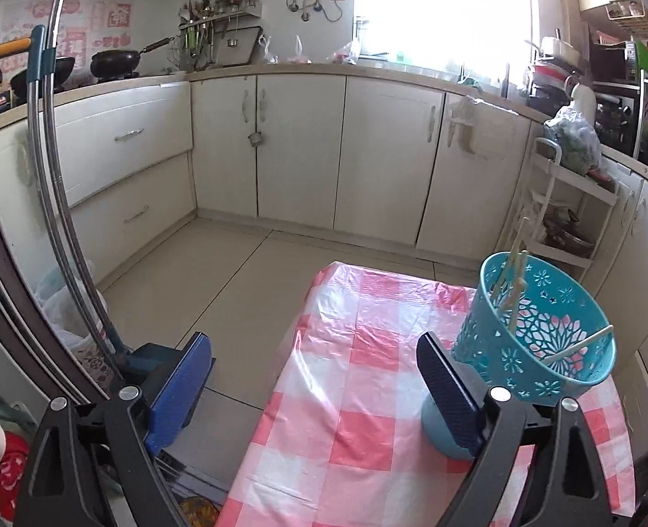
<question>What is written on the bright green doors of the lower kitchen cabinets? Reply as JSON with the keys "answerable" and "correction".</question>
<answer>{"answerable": false, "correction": "The lower cabinet doors are white or cream, not bright green, and no writing is visible on them."}</answer>
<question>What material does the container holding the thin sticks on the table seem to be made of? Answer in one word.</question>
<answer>Plastic</answer>
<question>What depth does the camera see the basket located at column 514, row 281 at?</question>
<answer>around 196 mm</answer>
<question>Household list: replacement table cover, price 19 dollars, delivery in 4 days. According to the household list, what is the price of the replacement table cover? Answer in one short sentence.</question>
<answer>The replacement table cover costs 19 dollars.</answer>
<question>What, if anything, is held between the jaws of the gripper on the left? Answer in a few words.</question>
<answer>Nothing, it looks empty</answer>
